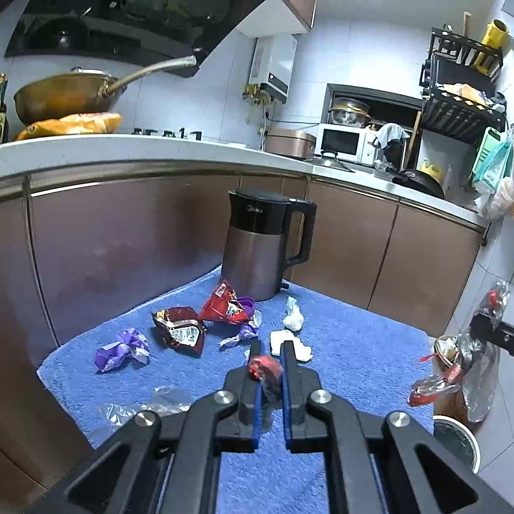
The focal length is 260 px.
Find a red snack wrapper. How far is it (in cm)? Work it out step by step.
Location: (221, 307)
Endpoints: (202, 319), (237, 299)
Apparent size = √((237 - 202)² + (319 - 299)²) = 40 px
Actual size ≈ 7.5 cm
Depth = focal length · actual size / apparent size = 260 · 7.5 / 40 = 48.8 cm
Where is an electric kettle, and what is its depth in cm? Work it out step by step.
Location: (254, 256)
Endpoints: (226, 241), (309, 253)
Apparent size = √((309 - 226)² + (253 - 241)²) = 84 px
Actual size ≈ 19.8 cm
Depth = focal length · actual size / apparent size = 260 · 19.8 / 84 = 61.3 cm
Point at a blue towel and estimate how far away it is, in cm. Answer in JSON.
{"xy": [272, 492], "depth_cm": 21.2}
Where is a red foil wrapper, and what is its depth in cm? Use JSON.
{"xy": [182, 331], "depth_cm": 42.2}
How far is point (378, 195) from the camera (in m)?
1.07
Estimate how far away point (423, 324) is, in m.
1.15
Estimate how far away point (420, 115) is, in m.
1.14
